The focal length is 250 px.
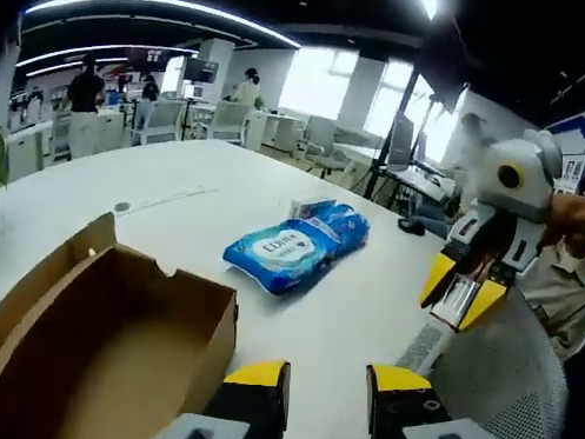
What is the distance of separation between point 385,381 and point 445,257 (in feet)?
0.477

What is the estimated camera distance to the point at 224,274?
1.156 ft

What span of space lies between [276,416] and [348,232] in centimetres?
42.8

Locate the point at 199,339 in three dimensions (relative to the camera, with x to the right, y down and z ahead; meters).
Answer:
(-0.107, 0.127, 0.236)

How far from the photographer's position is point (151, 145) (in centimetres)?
92.9

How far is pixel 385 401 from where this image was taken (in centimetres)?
6.0

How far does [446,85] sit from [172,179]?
1.068 metres

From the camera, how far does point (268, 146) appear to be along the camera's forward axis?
171.34 inches

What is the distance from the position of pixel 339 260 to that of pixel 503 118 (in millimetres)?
4729

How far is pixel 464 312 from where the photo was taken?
0.142 meters

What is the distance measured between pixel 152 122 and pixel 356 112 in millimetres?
3499

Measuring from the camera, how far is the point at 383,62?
148.50 inches

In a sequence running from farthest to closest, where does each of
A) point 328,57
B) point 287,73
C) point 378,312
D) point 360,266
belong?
1. point 287,73
2. point 328,57
3. point 360,266
4. point 378,312

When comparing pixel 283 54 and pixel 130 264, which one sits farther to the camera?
pixel 283 54

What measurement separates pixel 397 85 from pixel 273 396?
4889 millimetres

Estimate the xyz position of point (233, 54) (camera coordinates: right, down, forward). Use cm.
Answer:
(-155.9, -399.9, 493.4)

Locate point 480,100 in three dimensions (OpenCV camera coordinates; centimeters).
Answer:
(315.4, -226.1, 306.5)

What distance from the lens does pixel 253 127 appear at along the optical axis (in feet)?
12.346

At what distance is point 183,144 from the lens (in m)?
1.016

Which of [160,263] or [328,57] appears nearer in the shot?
[160,263]

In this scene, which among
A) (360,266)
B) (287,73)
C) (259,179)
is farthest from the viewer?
(287,73)

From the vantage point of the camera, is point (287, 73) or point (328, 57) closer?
point (328, 57)

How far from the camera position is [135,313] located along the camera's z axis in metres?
0.243
